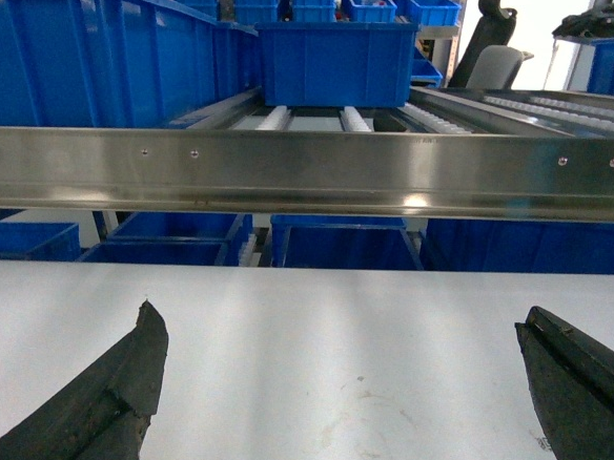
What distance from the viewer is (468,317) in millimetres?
489

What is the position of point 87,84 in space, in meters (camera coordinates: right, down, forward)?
(-0.239, -0.159, 0.460)

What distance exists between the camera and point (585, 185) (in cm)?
49.3

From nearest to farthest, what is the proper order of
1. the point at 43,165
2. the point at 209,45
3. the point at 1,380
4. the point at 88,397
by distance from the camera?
the point at 88,397 → the point at 1,380 → the point at 43,165 → the point at 209,45

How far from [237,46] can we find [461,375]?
2.706 ft

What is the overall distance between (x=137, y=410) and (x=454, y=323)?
45.0 cm

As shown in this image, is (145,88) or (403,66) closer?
(145,88)

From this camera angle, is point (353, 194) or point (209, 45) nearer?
point (353, 194)

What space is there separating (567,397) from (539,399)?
1.5 cm

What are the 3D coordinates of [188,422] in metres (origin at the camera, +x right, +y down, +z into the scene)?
(-0.102, 0.167, 0.362)

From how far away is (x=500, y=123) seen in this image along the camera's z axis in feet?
2.451

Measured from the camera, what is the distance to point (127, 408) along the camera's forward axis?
0.259 feet

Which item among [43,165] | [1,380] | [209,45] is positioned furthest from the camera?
[209,45]

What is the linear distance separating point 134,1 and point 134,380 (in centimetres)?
52.6

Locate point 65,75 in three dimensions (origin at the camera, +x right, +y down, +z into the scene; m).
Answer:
(-0.263, -0.170, 0.461)

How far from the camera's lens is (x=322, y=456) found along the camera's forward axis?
339 mm

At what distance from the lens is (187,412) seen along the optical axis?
371 millimetres

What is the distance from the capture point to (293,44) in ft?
2.871

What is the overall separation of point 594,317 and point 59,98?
0.666 meters

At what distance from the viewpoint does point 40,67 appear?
0.458 metres

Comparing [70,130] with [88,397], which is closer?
[88,397]

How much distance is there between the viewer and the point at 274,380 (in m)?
0.404

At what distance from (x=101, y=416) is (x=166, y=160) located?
1.445 ft
